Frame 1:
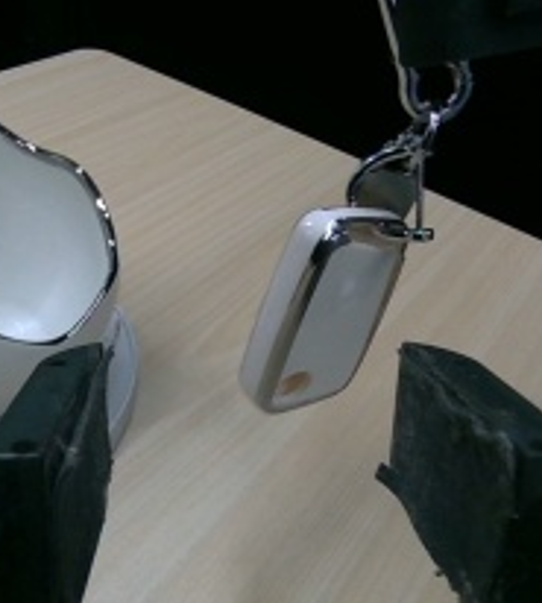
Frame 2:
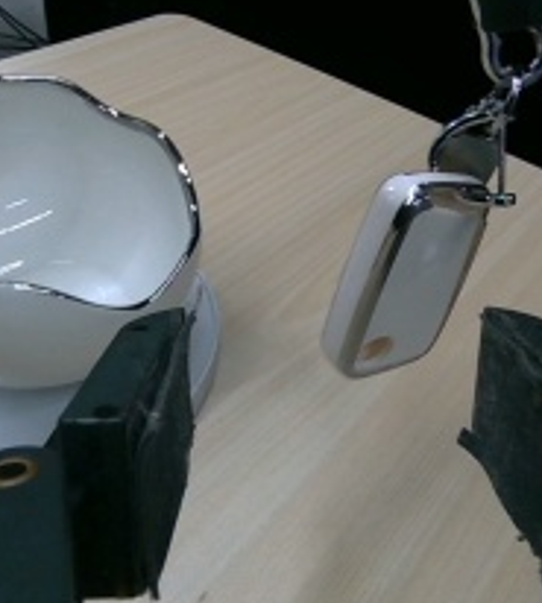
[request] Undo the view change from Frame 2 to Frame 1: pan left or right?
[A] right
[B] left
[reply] [B]
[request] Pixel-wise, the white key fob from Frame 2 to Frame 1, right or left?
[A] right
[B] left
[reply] [B]
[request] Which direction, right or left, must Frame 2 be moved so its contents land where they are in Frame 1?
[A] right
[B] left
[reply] [B]
